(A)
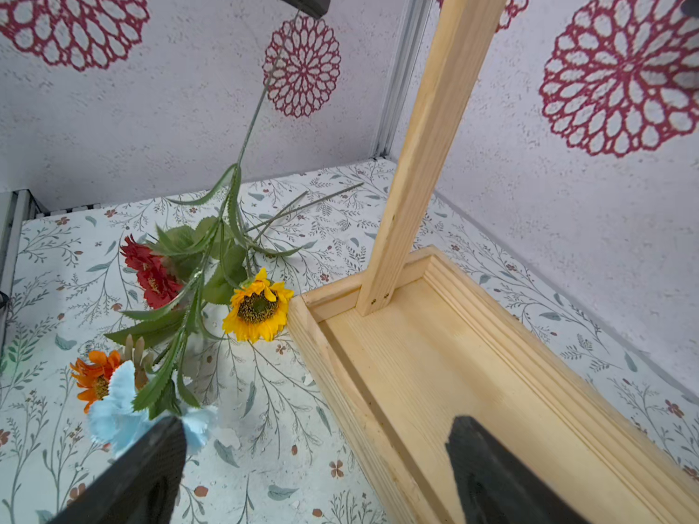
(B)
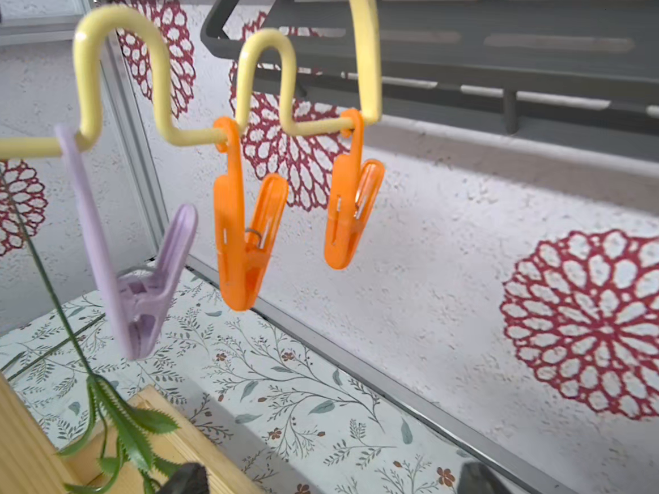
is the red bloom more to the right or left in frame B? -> right
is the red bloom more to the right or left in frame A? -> left
